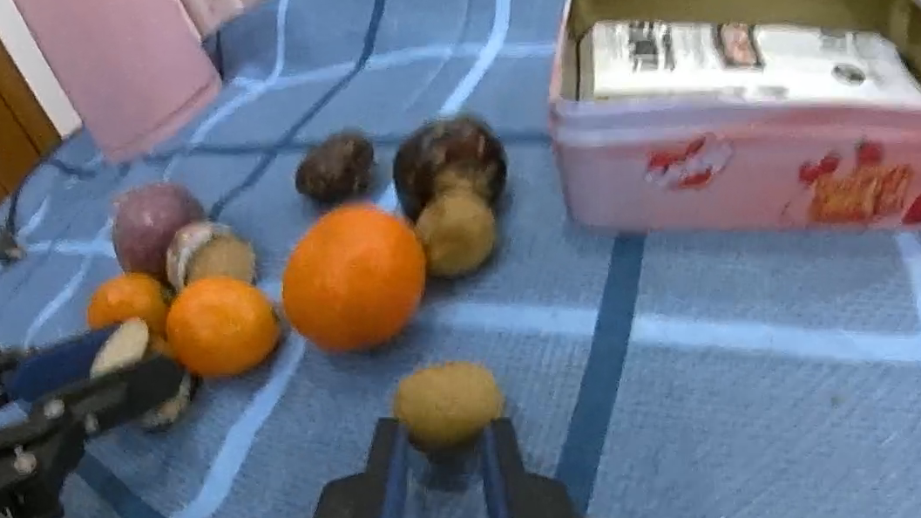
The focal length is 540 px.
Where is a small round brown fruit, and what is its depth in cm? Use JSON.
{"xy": [335, 171], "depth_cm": 22.3}
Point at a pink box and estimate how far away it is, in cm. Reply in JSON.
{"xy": [665, 160], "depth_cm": 14.9}
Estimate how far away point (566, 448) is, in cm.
12.9
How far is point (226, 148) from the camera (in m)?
0.33
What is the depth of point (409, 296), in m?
0.15
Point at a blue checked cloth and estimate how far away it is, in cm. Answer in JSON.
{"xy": [873, 357], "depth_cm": 11.2}
